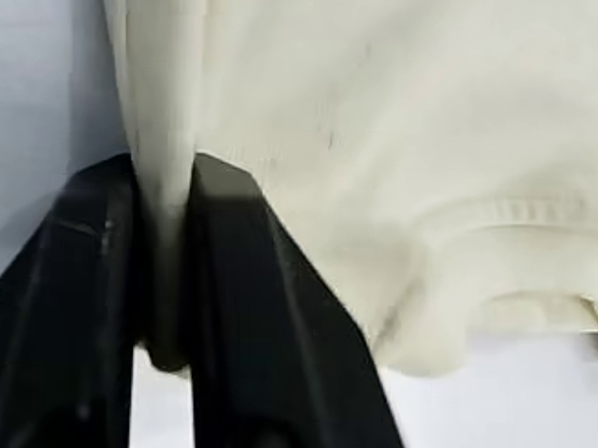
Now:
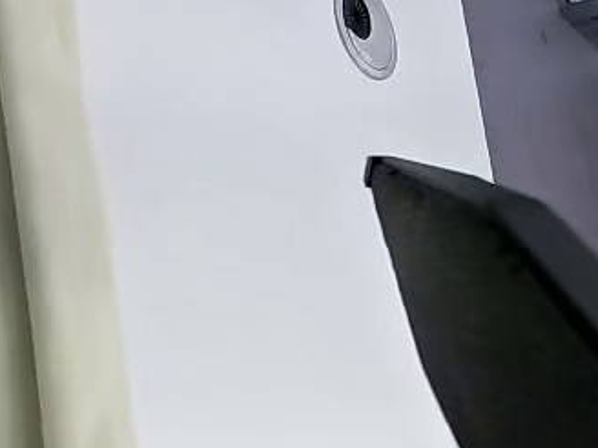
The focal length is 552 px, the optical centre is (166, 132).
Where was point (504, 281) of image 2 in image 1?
on the gripper
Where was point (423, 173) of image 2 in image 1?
on the gripper
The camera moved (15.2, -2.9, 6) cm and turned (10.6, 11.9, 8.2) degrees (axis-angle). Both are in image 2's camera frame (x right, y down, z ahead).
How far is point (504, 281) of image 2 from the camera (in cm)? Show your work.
In image 1: it moves with the camera, so can't triangulate
Estimated depth ≈ 6.4 cm
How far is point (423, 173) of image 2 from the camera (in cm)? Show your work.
In image 1: it moves with the camera, so can't triangulate
Estimated depth ≈ 8.9 cm
